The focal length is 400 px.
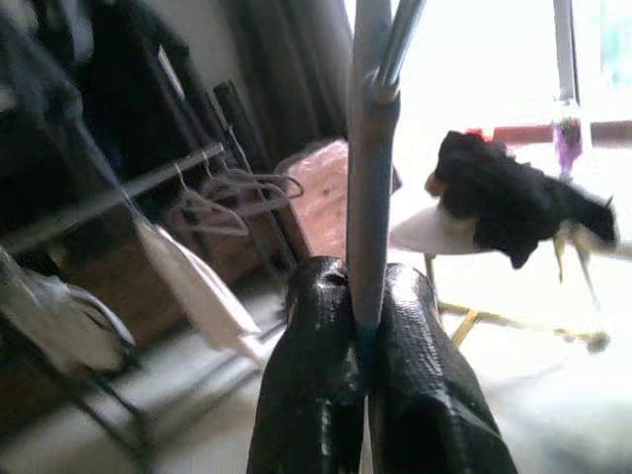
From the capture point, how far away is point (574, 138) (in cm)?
90.5

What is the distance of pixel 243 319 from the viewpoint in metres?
1.037

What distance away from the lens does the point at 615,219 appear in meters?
0.804

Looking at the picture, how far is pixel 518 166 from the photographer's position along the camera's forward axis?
861 mm

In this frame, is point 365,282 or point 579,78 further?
point 579,78

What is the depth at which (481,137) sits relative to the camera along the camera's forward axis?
0.910 meters

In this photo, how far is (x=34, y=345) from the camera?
0.951m

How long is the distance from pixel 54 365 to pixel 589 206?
1268 mm

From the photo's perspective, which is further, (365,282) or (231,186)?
(231,186)

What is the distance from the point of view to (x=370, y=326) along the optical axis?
0.068m

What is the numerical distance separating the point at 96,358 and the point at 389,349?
1.089 meters

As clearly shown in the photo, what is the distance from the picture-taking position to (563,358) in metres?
1.006

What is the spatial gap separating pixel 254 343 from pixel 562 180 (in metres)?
0.857

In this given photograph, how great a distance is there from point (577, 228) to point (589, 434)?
1.436 ft

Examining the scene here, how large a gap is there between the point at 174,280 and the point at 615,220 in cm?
102.0

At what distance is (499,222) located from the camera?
0.832m

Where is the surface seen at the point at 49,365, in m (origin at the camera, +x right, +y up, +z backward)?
(-0.656, -0.312, -0.965)

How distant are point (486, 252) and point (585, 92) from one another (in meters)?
0.655

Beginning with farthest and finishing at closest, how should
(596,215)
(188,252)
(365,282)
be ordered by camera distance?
(188,252)
(596,215)
(365,282)

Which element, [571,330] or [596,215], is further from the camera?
[571,330]

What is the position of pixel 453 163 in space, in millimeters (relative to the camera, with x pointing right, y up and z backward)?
(306, 169, -900)

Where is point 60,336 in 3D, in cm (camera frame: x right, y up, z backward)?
(-60.3, -23.0, -92.4)

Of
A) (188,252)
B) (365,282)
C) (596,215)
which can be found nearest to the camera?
(365,282)
